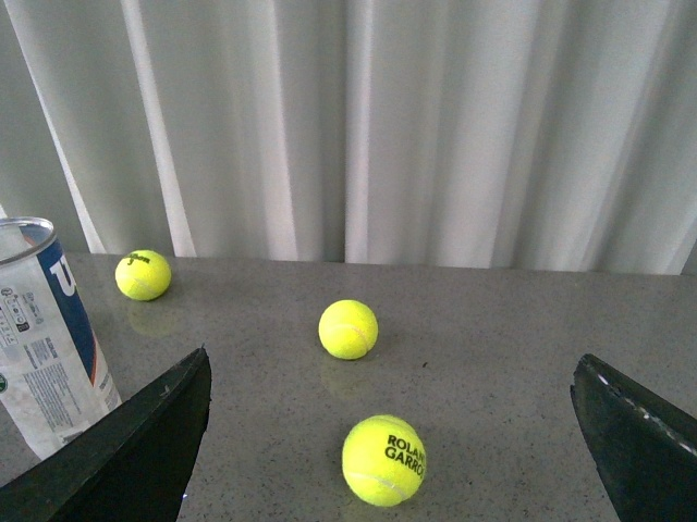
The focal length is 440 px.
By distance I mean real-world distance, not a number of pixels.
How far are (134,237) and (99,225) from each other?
0.189 ft

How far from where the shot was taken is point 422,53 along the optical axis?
0.558 m

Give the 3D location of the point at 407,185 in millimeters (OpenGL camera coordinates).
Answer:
(89, 123, -656)

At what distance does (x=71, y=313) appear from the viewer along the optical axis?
1.031 feet

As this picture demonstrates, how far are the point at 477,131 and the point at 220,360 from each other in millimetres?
448

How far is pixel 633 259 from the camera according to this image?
71.8cm

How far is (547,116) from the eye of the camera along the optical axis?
61.1 centimetres

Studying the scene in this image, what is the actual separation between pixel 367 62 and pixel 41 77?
42.4 cm

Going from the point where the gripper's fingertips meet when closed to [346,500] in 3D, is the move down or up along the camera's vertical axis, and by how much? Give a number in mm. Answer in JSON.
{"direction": "down", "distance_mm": 171}

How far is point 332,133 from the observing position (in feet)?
2.086

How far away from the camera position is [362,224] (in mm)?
669

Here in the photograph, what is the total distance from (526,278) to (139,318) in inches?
22.28

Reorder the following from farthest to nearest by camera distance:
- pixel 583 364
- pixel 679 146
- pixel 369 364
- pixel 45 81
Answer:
pixel 679 146, pixel 45 81, pixel 369 364, pixel 583 364

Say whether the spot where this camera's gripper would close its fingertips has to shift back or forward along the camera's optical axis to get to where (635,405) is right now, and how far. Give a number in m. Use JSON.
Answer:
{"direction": "back", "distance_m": 0.021}

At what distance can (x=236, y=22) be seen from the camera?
1.776 feet

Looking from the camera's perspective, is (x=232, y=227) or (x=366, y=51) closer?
(x=366, y=51)

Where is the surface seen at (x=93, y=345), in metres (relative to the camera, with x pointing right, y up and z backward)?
(-0.203, -0.063, -0.341)

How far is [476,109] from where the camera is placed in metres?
0.580

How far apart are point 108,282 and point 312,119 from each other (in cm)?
38.9

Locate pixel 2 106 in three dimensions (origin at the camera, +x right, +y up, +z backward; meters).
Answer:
(-0.497, 0.231, -0.617)

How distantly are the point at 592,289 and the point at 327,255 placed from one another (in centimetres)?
41.9

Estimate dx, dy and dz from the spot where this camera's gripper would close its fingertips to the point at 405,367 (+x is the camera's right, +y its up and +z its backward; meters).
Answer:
(0.057, -0.093, -0.397)

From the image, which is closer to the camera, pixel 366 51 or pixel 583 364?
pixel 583 364

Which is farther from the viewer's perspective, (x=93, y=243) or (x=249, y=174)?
(x=93, y=243)

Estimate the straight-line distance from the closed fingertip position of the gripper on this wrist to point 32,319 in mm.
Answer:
292

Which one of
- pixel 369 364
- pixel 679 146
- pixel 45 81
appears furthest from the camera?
pixel 679 146

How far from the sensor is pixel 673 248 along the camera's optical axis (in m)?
0.667
